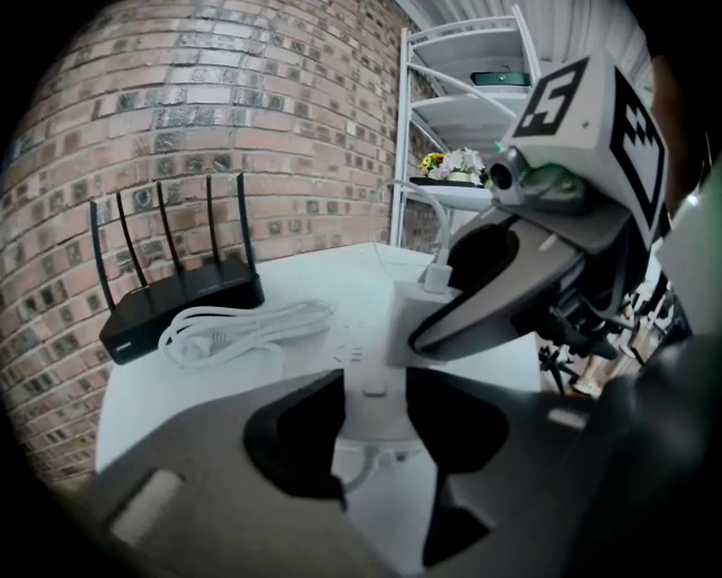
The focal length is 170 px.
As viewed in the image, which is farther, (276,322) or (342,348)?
(276,322)

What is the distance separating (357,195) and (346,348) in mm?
624

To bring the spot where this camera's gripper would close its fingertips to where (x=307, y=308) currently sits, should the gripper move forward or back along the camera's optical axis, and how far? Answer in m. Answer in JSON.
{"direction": "forward", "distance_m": 0.100}

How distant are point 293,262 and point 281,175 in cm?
24.7

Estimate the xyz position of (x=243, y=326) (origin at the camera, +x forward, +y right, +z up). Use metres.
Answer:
(0.152, -0.127, -0.042)

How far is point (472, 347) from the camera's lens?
7.6 cm

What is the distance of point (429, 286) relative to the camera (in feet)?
0.33

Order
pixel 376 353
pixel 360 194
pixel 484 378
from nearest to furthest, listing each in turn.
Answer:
pixel 376 353, pixel 484 378, pixel 360 194

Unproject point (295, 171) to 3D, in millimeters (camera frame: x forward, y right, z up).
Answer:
(408, -200, 331)

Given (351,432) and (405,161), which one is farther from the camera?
(405,161)

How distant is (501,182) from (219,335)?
26.5 cm

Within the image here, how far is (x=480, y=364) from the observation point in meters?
0.16

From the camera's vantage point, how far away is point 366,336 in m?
0.13

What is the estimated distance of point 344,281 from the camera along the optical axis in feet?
1.11

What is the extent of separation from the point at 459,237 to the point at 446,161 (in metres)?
0.73

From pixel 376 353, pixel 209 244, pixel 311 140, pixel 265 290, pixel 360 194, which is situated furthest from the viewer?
pixel 360 194

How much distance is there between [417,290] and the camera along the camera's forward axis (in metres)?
0.10

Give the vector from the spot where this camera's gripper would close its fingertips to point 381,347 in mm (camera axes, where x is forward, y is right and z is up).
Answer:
(14, 5, 8)

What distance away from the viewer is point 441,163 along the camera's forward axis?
25.44 inches

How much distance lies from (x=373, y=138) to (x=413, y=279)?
24.32 inches

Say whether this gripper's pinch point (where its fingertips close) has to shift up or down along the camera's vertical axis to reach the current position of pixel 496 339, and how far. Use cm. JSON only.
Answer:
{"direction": "up", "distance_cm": 2.8}

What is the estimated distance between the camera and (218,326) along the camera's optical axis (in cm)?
13.3

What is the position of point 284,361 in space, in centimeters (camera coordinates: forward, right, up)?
(14.8, -7.8, -7.3)

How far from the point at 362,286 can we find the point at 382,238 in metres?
0.54

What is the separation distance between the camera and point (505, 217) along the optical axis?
0.08 m

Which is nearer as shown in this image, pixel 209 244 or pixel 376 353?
pixel 376 353

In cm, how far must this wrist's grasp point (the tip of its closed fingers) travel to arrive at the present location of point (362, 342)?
2.3
